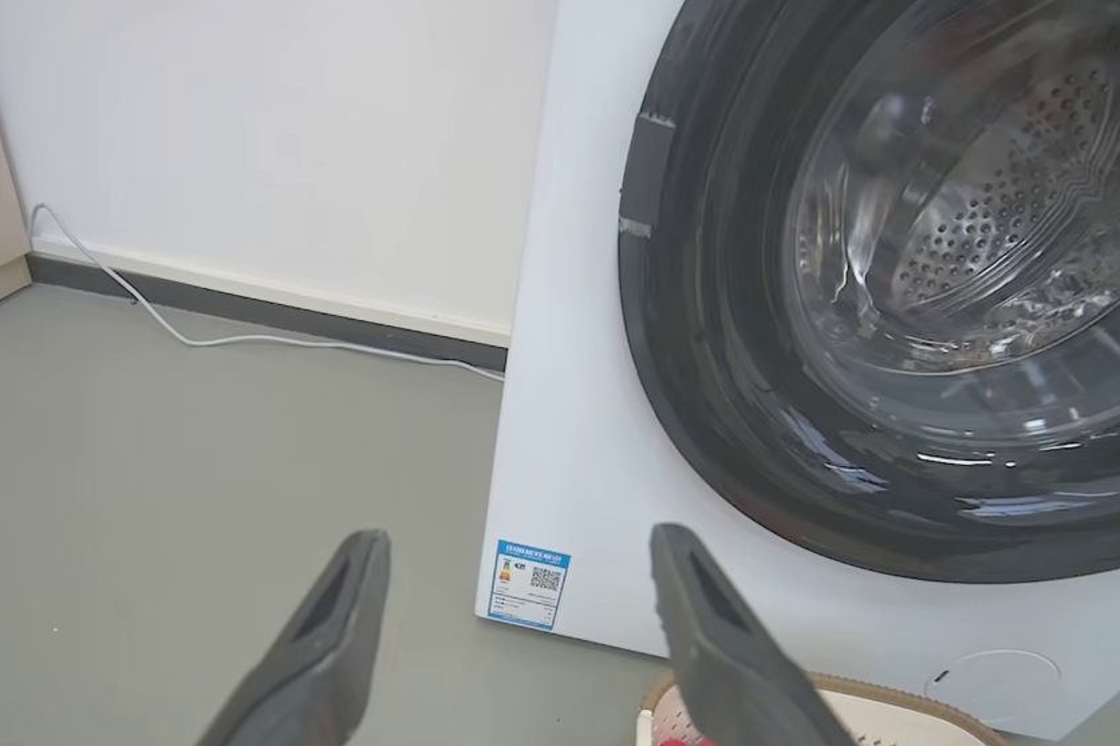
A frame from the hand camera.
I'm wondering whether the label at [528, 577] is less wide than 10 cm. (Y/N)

Y

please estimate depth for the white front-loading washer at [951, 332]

The white front-loading washer at [951, 332] sits about 43.3 cm away.

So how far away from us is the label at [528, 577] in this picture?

The camera is 61.0 cm from the label at [528, 577].

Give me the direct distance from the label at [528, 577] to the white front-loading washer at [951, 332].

Just about 38.7 cm.

